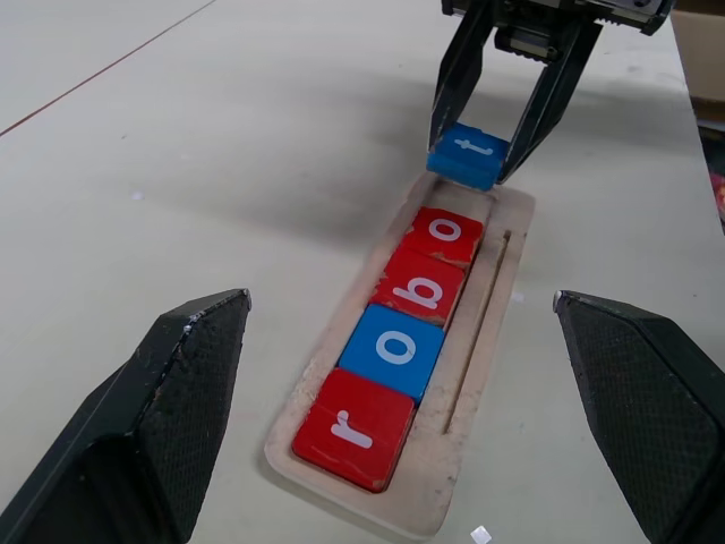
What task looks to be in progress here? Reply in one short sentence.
Letter tiles are being arranged in a tray to spell a word.
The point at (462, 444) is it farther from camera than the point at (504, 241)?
No
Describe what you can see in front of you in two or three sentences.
A light wooden tray sits on a whitish tabletop, holding a row of red and blue tiles with white lowercase letters. Another gripper reaches in from the top with a blue tile between its fingers, while my own two dark fingers frame the view on the left and right.
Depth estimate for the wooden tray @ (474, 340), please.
About 17 cm
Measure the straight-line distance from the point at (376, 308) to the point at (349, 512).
About 7 cm
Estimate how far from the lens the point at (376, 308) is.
About 17 cm
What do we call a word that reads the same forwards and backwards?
It is called a palindrome.
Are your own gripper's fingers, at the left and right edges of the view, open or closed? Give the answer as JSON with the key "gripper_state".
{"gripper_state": "open"}
